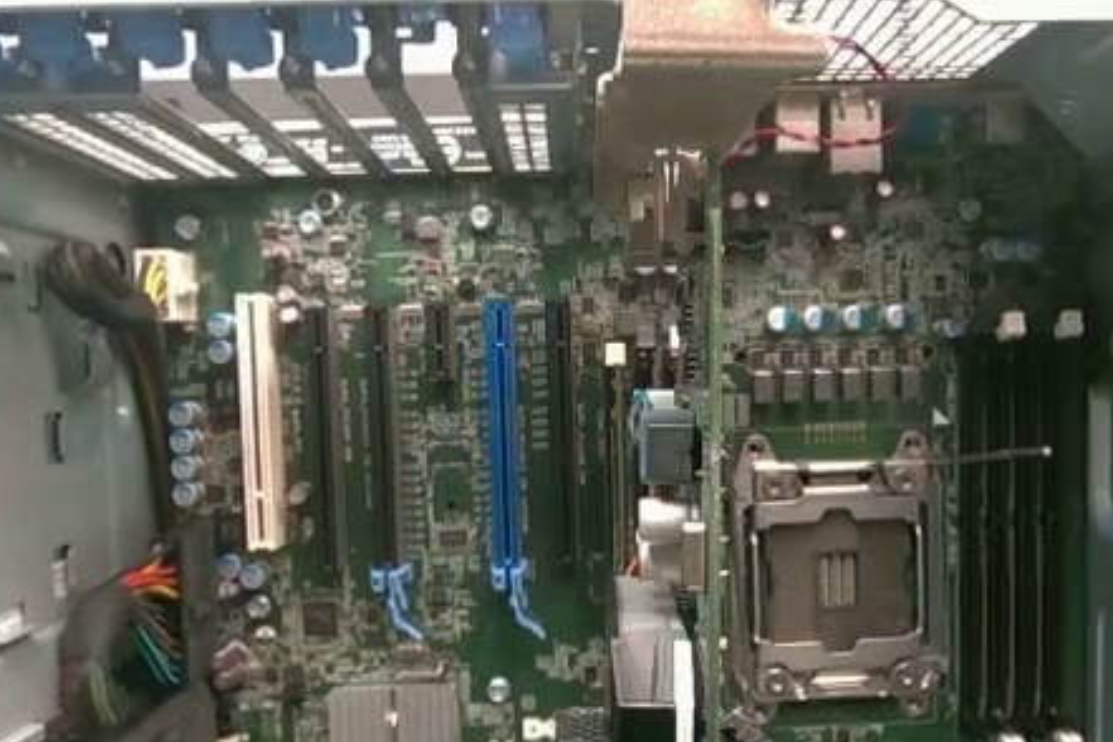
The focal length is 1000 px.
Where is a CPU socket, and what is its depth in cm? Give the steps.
Pixel: (841, 574)
Edge pixels: (837, 463), (837, 697)
Span in the image = 697 - 463 = 234 px
Physical span ~ 8.3 cm
Distance = focal length * physical span / span in the image = 1000 * 8.3 / 234 = 35.5 cm
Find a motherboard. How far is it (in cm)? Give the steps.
Pixel: (437, 425)
Edge pixels: (175, 500), (1081, 475)
Span in the image = sqrt((1081 - 175)**2 + (500 - 475)**2) = 906 px
Physical span ~ 31.7 cm
Distance = focal length * physical span / span in the image = 1000 * 31.7 / 906 = 35.0 cm
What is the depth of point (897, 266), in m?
0.348
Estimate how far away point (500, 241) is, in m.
0.343
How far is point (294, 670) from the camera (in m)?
0.347
